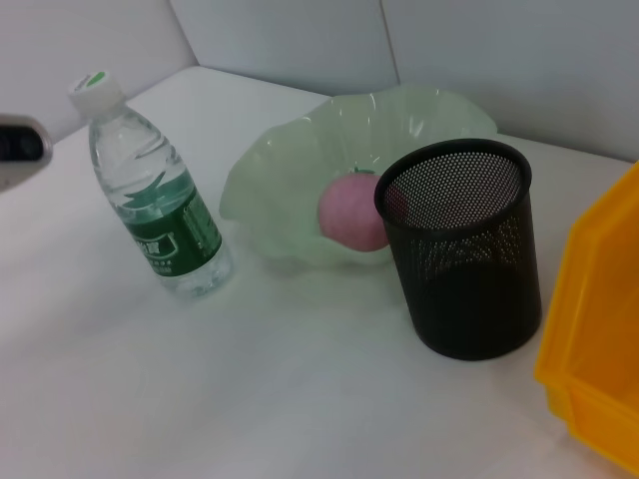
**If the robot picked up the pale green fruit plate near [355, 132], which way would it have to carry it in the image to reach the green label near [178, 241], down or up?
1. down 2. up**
1.

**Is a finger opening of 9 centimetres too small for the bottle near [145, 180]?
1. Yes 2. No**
2.

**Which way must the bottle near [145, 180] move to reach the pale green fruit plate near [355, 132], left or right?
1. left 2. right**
2.

